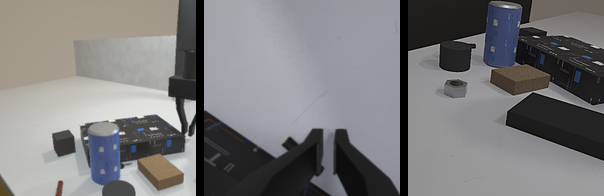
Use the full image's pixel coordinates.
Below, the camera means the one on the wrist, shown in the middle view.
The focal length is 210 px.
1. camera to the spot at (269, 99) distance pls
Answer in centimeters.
Maybe 19.3 centimeters.
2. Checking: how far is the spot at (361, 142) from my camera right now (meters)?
Depth: 0.183 meters.
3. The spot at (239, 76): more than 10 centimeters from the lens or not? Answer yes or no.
Yes
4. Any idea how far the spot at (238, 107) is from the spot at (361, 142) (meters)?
Estimated: 0.115 meters.
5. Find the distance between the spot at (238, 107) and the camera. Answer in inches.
7.9 inches from the camera.
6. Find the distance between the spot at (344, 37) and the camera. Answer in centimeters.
Approximately 17.0 centimeters.
